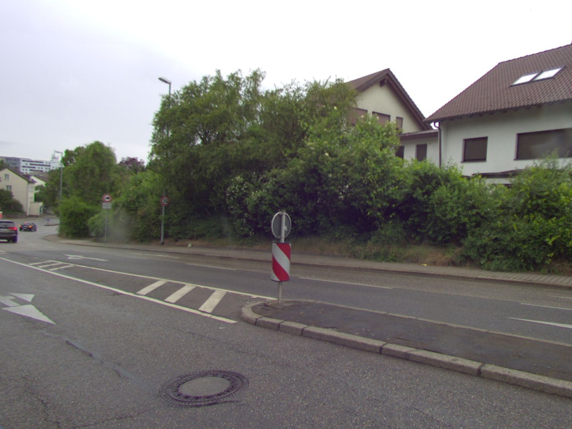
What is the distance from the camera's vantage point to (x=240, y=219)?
22.0 metres

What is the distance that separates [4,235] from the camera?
109 feet

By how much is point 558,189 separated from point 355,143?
340 inches

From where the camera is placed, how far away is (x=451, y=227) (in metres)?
14.7

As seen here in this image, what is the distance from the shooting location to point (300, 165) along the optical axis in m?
17.5

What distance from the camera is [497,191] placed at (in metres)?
13.2

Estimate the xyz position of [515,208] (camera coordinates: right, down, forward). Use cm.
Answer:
(732, -19, 1290)

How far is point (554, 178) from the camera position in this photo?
44.0 ft

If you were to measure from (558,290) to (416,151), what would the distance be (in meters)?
21.5

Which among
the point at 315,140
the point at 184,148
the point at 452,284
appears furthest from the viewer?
the point at 184,148

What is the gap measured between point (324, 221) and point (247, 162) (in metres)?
6.35

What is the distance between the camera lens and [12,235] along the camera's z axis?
3335 cm

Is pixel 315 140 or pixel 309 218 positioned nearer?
pixel 315 140

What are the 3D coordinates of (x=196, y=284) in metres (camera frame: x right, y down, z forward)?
(-2.18, 1.66, 10.44)

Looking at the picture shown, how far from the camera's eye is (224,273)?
42.6 ft

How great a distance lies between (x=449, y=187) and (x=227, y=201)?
11.6 meters

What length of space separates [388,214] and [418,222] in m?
1.94

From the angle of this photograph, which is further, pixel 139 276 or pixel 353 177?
pixel 353 177

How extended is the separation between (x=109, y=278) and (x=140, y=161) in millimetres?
54827

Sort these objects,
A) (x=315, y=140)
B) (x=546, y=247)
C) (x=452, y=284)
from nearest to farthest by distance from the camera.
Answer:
(x=452, y=284)
(x=546, y=247)
(x=315, y=140)

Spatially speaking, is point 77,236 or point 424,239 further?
point 77,236

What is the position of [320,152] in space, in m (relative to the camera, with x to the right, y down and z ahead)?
(1.42, -2.48, 17.07)

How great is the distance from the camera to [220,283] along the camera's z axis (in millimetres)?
10550
